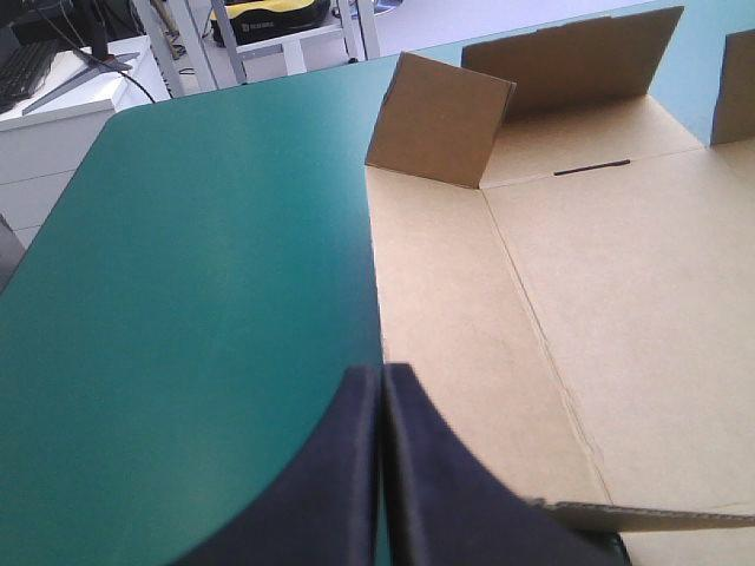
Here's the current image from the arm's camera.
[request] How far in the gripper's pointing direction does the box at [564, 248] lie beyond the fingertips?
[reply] 277 mm.
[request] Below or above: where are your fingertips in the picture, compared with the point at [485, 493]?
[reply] Above.
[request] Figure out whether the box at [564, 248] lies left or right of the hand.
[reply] Right.
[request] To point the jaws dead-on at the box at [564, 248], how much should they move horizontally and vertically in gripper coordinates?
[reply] Right by 133 mm; down by 68 mm.
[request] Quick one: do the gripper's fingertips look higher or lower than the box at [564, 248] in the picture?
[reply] Lower.
